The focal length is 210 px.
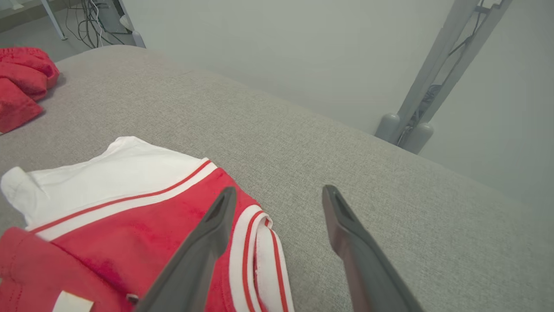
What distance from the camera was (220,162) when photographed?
0.235 meters

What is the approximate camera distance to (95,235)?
0.477ft

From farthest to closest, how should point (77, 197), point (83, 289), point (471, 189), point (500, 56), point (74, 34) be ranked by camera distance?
point (74, 34) → point (500, 56) → point (471, 189) → point (77, 197) → point (83, 289)

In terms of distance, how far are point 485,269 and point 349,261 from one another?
0.674 feet

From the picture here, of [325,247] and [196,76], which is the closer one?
[325,247]

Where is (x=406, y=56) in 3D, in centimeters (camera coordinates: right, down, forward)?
(25.7, -19.8, 41.1)

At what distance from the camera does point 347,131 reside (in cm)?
30.4

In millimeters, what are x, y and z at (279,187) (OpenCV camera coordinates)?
(5, 31, 220)

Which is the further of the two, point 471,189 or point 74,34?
point 74,34

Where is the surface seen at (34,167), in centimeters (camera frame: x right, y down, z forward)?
(-25.5, 1.1, 21.7)

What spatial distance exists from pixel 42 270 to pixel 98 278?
3.3 cm

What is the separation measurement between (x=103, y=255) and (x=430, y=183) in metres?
0.318

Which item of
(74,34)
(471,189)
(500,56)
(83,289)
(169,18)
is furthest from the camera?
(74,34)

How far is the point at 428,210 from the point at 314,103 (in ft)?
1.443

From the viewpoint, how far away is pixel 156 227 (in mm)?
159

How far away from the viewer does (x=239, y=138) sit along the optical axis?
267 millimetres

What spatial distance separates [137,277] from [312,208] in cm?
14.6

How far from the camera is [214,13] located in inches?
22.88

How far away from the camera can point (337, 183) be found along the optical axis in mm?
230

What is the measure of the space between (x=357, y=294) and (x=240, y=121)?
9.97 inches

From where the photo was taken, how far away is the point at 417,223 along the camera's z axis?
20.7 centimetres

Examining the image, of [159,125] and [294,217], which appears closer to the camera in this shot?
[294,217]

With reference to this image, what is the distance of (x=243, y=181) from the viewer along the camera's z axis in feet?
0.725
